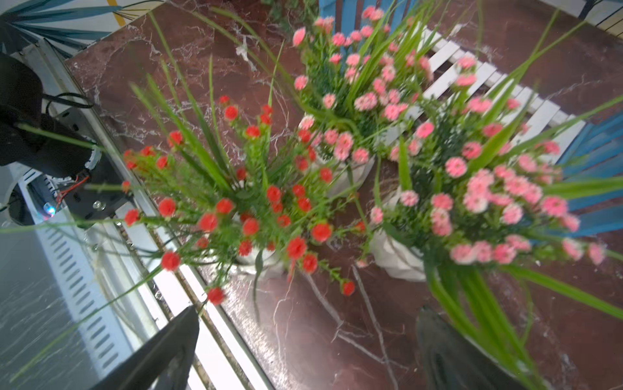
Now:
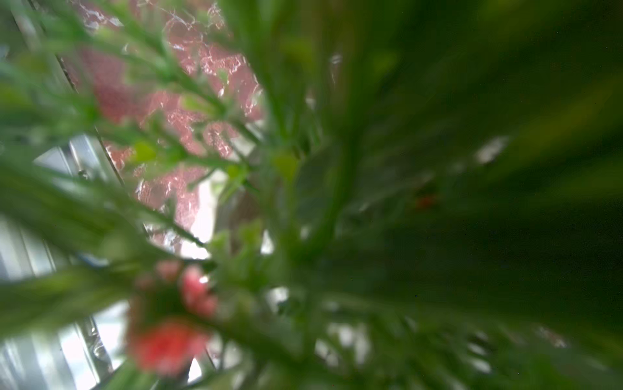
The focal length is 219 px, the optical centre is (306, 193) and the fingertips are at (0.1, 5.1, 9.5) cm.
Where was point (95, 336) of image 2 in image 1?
[156, 290]
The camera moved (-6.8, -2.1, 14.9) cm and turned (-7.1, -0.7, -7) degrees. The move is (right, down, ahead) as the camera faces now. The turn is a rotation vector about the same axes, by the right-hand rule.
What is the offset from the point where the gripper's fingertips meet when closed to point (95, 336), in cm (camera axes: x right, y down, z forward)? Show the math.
In image 1: (156, 290)
Lens distortion: small
Corrected for the turn = (156, 290) rotated by (7.1, 0.7, 7) degrees = (157, 241)
Disparity in y = 241 - 336 = -95 px
Pixels from centre = 241 - 193 = 48 px
Depth = (focal length * move down - pixels from centre * move ahead) / disparity = (219 * (-2.1) - 48 * 14.9) / (-95) = (-459.9 - 715.2) / (-95) = -1175.1 / (-95) = 12.4 cm
Right of the camera ≈ -12.0 cm
Down from the camera ≈ 7.6 cm
From the fingertips = (right, down, depth) - fingertips = (-12.0, 7.6, 12.4) - (0.1, 5.1, 9.5) = (-12.1, 2.5, 2.9) cm
Is that point where the fingertips would close? no
